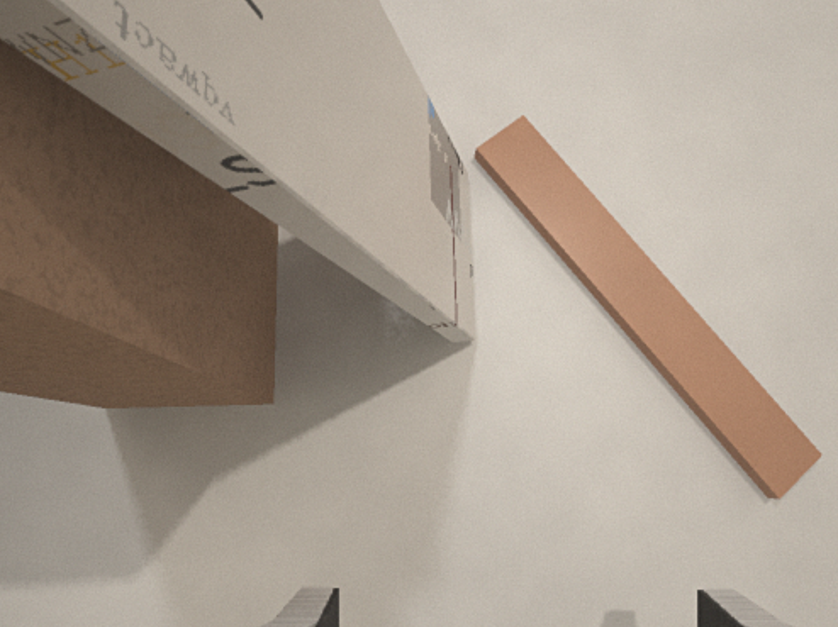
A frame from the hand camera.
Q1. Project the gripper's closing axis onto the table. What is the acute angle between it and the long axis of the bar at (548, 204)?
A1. 50 degrees

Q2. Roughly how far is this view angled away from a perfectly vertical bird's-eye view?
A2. 15 degrees

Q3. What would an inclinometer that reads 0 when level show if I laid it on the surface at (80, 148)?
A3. 90 degrees

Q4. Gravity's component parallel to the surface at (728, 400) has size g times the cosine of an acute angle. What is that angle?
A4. 90 degrees

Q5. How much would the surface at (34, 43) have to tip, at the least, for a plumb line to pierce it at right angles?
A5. 90 degrees

